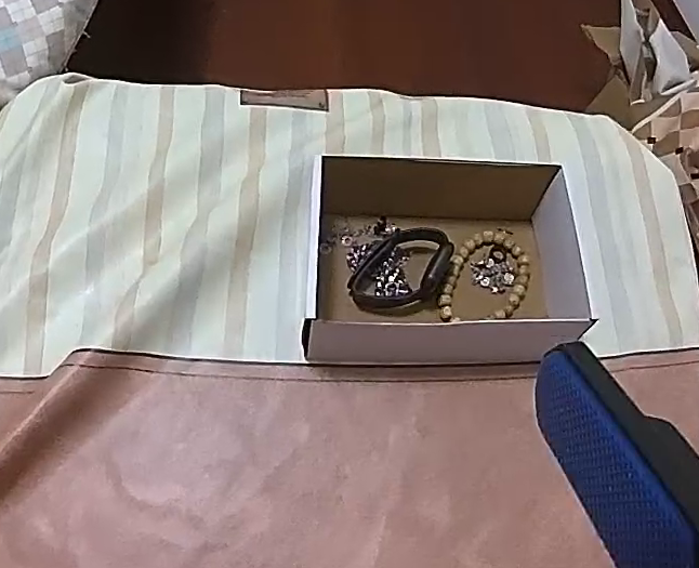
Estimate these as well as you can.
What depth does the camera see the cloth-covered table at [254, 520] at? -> I'd estimate 39.0 centimetres.
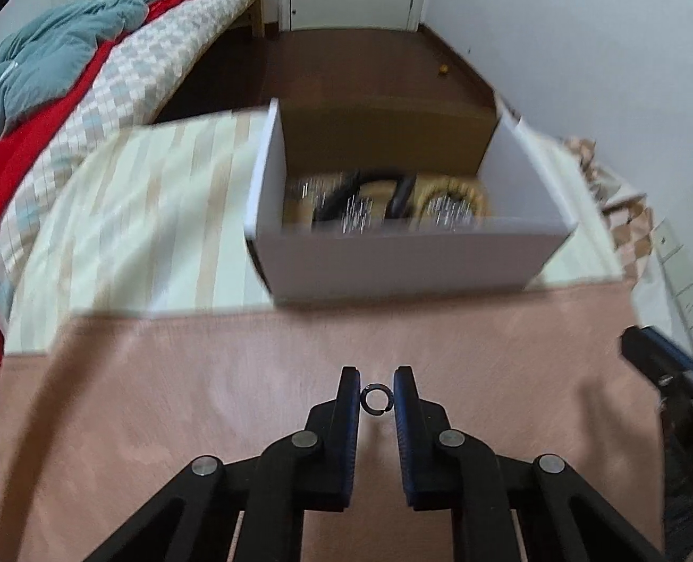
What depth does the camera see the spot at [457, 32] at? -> I'd estimate 129.7 centimetres.
